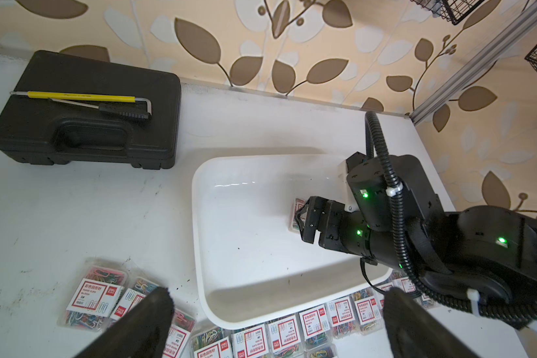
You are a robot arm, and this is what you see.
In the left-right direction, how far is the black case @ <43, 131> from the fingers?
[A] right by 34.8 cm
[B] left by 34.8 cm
B
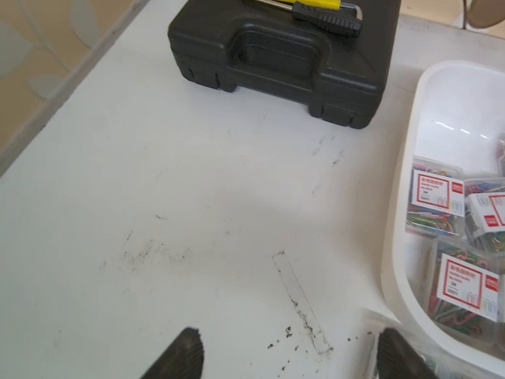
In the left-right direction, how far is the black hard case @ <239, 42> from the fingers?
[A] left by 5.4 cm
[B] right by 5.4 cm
A
